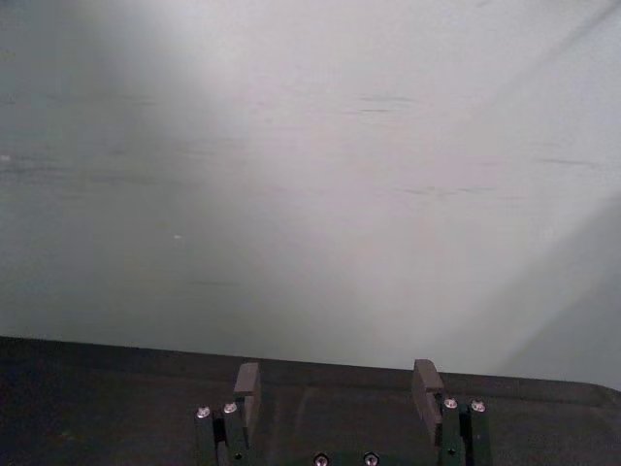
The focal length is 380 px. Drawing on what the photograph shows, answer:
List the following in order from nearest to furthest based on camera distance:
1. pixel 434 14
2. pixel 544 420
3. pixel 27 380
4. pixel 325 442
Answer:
pixel 325 442, pixel 544 420, pixel 27 380, pixel 434 14

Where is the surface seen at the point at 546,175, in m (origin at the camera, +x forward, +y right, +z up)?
(0.603, 0.376, 0.093)

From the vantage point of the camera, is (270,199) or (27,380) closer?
(27,380)

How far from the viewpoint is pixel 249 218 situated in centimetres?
68.1

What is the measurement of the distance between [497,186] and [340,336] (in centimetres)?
38.4

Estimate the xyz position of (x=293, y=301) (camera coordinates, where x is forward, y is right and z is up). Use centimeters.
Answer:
(71.8, -3.1, -12.7)

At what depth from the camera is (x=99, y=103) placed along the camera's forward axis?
65.5 cm

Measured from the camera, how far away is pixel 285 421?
0.324 m

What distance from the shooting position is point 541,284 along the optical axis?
65.6 cm

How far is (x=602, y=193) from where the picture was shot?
23.65 inches

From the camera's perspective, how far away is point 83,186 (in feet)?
2.296

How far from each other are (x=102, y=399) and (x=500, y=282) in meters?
0.614

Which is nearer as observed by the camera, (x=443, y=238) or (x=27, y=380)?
(x=27, y=380)

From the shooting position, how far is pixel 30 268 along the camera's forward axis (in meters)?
0.763

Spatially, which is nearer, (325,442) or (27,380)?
(325,442)

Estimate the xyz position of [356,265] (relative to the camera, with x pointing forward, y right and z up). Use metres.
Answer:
(0.684, 0.083, -0.057)

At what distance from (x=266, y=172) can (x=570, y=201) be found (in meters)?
0.498

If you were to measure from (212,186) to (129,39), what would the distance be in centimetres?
27.2

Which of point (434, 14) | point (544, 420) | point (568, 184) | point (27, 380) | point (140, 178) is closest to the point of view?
point (544, 420)

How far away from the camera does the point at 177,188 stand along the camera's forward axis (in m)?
0.681

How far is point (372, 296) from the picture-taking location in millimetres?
697

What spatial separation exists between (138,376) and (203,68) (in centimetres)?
47.8

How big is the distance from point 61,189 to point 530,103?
817mm
